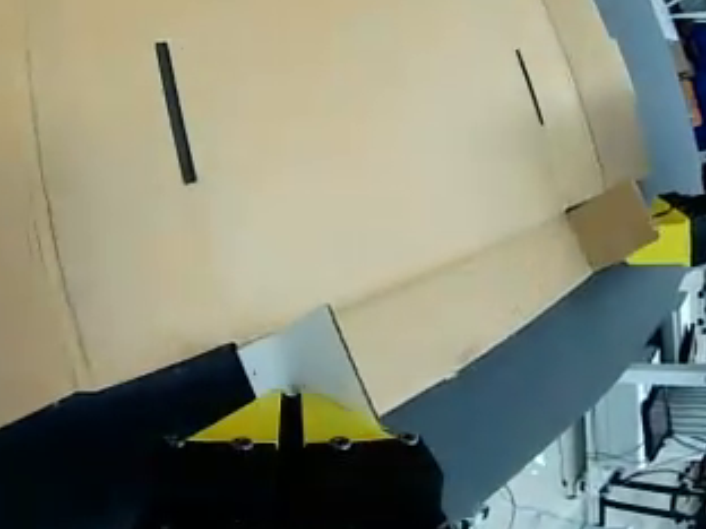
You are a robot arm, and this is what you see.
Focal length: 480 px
Operator: Can you tell if the sheet near (247, 120) is closer to the camera than the spot at (59, 399)?
A. Yes
B. No
Robot: B. No
Operator: Which lies at the greater depth: the spot at (57, 367) or the spot at (270, 100)?
A. the spot at (57, 367)
B. the spot at (270, 100)
Robot: B. the spot at (270, 100)
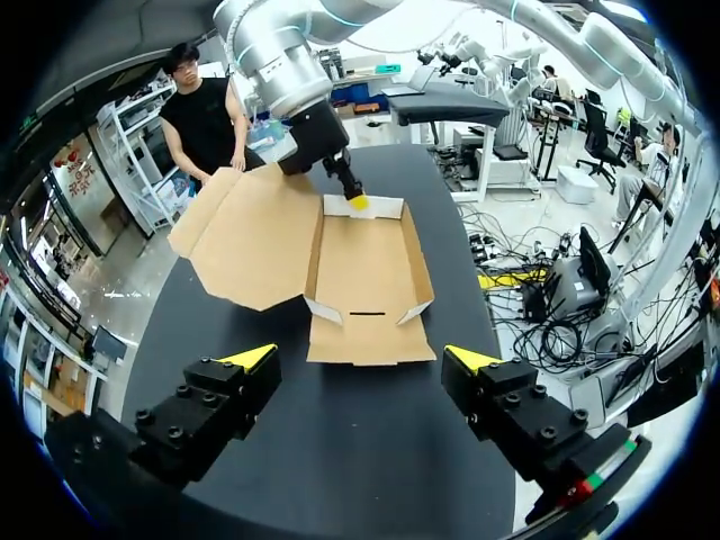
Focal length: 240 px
Operator: Can you tell if the spot at (361, 403) is closer to the camera than the box near (366, 276)?
A. No
B. Yes
Robot: B. Yes
Operator: Which lies at the greater depth: the spot at (296, 462) or the spot at (540, 132)?
A. the spot at (296, 462)
B. the spot at (540, 132)
Robot: B. the spot at (540, 132)
